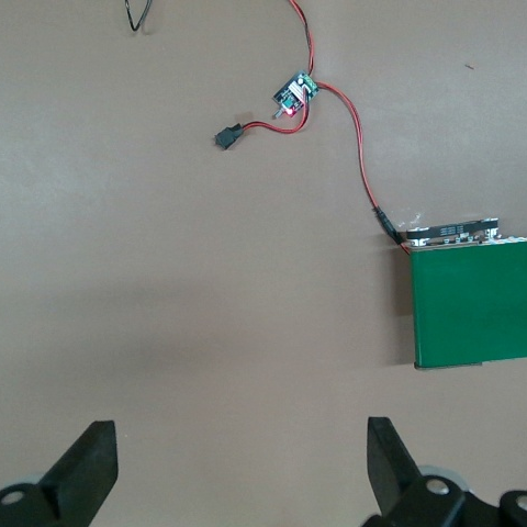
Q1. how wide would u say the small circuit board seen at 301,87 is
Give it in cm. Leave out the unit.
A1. 3.6

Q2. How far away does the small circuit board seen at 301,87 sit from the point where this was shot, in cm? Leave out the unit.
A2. 53.8

